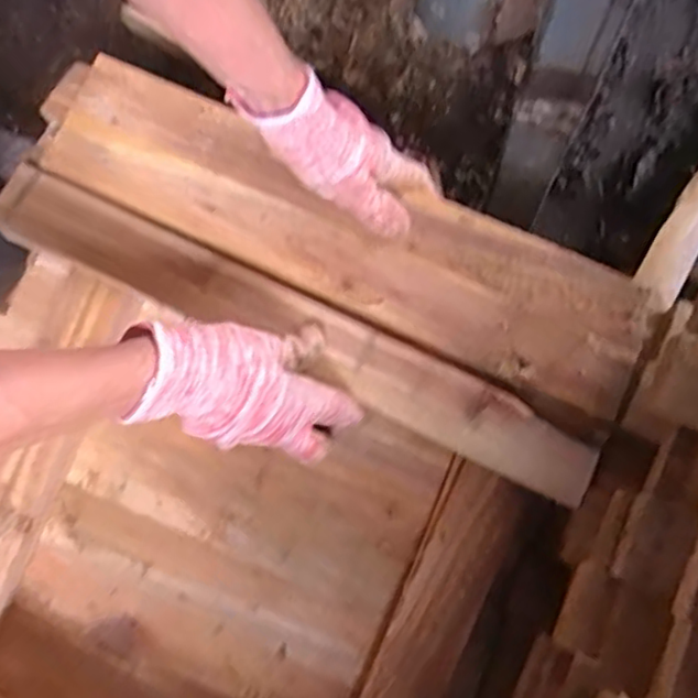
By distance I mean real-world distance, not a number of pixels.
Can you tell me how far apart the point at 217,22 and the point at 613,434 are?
15.36 inches

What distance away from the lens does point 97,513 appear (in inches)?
22.60

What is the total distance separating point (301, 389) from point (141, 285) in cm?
16.3

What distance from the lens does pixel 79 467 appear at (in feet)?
1.915

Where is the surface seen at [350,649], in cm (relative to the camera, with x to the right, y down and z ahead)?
(0.1, 23.2, 55.0)

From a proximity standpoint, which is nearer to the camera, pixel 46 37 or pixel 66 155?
pixel 66 155

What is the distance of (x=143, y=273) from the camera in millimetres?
539

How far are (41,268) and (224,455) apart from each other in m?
0.231

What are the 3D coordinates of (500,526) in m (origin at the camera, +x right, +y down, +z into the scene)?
(0.116, 0.136, 0.546)

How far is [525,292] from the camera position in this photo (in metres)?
0.532

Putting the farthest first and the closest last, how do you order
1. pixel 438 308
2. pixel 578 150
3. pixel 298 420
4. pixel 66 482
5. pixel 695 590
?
pixel 578 150
pixel 66 482
pixel 438 308
pixel 298 420
pixel 695 590

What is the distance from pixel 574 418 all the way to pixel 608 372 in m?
0.043

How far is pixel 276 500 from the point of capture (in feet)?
1.896

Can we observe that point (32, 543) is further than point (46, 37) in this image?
No

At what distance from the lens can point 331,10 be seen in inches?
37.71

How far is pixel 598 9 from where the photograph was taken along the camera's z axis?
0.525 metres

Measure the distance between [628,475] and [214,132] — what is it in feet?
1.357

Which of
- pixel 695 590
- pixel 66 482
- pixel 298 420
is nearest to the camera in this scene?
pixel 695 590

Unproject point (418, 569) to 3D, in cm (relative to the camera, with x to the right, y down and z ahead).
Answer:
(5.2, 16.4, 53.0)

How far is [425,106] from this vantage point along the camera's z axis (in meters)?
0.911

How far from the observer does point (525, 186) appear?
0.751 m

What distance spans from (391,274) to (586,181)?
0.489 meters

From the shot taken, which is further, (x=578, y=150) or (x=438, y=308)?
(x=578, y=150)
